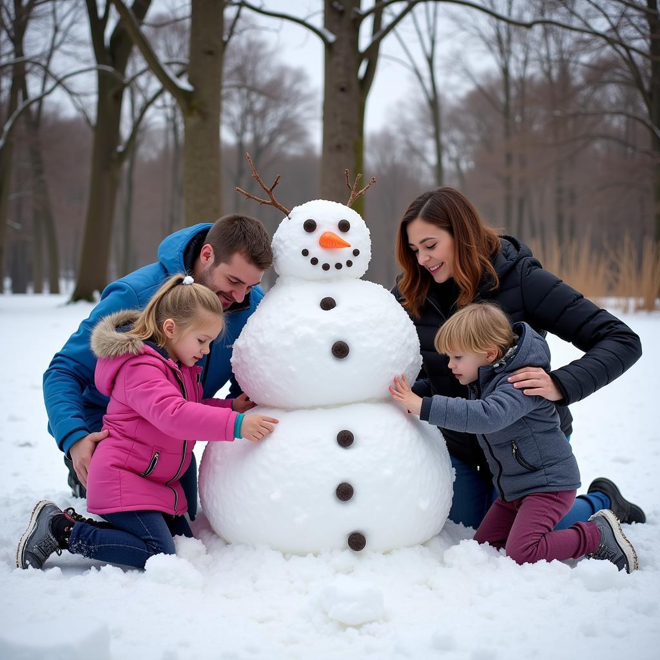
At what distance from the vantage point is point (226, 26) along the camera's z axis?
1386cm

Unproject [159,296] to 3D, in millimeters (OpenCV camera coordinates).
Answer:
(-635, -126, 2326)

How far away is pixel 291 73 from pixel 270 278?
10207 mm

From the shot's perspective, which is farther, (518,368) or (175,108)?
(175,108)

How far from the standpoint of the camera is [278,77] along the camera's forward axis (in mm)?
19188

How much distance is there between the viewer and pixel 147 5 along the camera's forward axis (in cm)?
994

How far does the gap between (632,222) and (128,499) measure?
2265 centimetres

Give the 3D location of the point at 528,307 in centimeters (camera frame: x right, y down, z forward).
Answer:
(82, -9, 259)

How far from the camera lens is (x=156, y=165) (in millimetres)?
27375

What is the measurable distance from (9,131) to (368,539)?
1264 centimetres

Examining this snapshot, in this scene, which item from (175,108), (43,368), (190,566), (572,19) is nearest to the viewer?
(190,566)

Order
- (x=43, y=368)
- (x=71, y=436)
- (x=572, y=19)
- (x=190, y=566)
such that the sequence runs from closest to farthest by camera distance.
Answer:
(x=190, y=566) → (x=71, y=436) → (x=43, y=368) → (x=572, y=19)

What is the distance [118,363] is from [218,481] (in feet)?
1.82

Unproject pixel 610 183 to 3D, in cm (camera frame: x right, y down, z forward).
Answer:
(654, -342, 1458)

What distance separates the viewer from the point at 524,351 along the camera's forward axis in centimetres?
230

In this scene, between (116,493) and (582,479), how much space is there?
259cm

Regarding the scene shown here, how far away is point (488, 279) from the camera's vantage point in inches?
103

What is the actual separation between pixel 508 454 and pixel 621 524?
2.46 feet

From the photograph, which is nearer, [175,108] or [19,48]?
[19,48]

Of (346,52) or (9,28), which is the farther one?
(9,28)

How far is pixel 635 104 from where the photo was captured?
61.0 ft

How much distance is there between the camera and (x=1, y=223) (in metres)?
12.8

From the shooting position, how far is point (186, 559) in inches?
83.4
